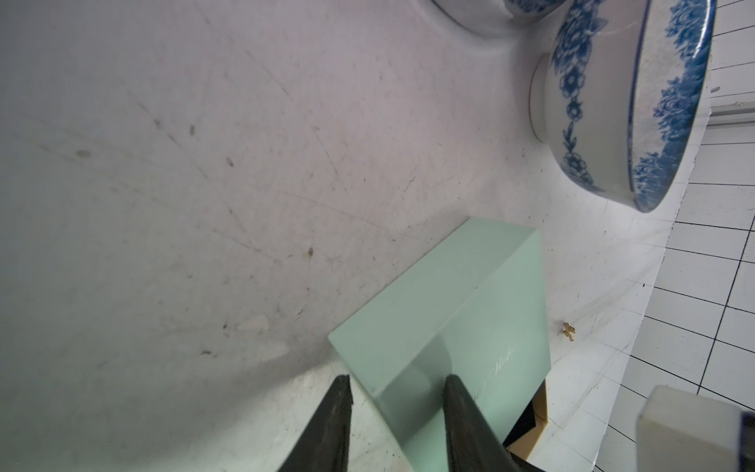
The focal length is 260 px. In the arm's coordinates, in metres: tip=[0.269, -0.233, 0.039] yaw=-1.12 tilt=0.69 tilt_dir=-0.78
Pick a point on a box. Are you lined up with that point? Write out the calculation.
Box: at (457, 318)
Going straight down, the gripper lands at: (384, 384)
Offset right in the picture ≈ 0.020 m
Offset up in the picture ≈ 0.025 m
Picture right, in the arm's axes = (cos(yaw), sin(yaw)) = (cos(-1.12), sin(-1.12)) = (0.436, -0.900)
Picture up, in the arm's axes = (-sin(yaw), cos(yaw)) = (0.900, 0.436)
Move = offset right × picture right + offset up × picture up = 0.020 × (0.436, -0.900) + 0.025 × (0.900, 0.436) = (0.031, -0.007) m
New position = tip + move = (0.269, -0.233) + (0.031, -0.007) = (0.300, -0.240) m
Length of the move = √(0.031² + (-0.007)²) = 0.032 m
Lined up (within 0.02 m)? 0.032 ≥ 0.02, so no
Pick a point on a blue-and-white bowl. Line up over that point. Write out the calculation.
Blue-and-white bowl: at (617, 82)
Going straight down, the gripper lands at: (384, 384)
Offset right in the picture ≈ 0.081 m
Offset up in the picture ≈ 0.099 m
Picture right, in the arm's axes = (cos(yaw), sin(yaw)) = (cos(-1.12), sin(-1.12)) = (0.436, -0.900)
Picture up, in the arm's axes = (-sin(yaw), cos(yaw)) = (0.900, 0.436)
Move = offset right × picture right + offset up × picture up = 0.081 × (0.436, -0.900) + 0.099 × (0.900, 0.436) = (0.124, -0.030) m
New position = tip + move = (0.269, -0.233) + (0.124, -0.030) = (0.393, -0.263) m
Length of the move = √(0.124² + (-0.030)²) = 0.128 m
Already lined up (within 0.02 m)? 0.128 ≥ 0.02, so no
